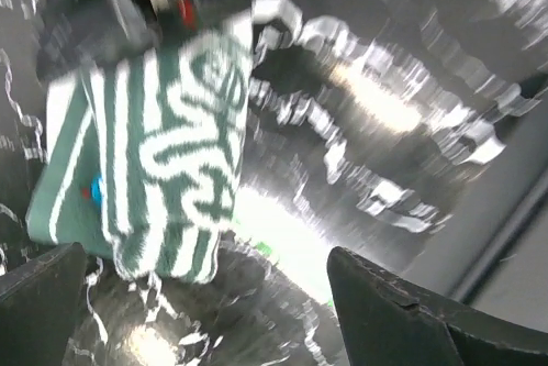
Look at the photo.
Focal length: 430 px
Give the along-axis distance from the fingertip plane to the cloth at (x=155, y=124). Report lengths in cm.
7.3 centimeters
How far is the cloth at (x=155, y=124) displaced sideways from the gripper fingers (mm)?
24 millimeters to the left
